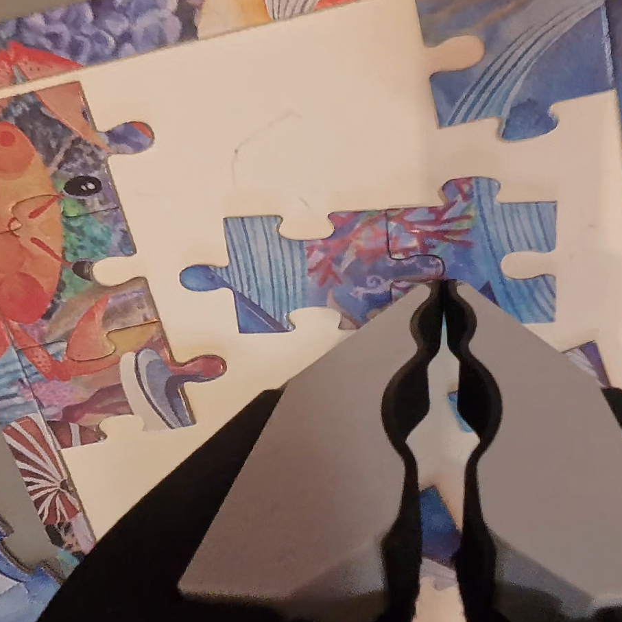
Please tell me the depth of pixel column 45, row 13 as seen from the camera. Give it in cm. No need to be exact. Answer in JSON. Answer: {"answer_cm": 17}
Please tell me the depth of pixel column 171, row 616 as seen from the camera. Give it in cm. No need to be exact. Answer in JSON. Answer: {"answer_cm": 7}
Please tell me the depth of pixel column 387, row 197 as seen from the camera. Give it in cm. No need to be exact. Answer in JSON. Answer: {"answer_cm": 16}
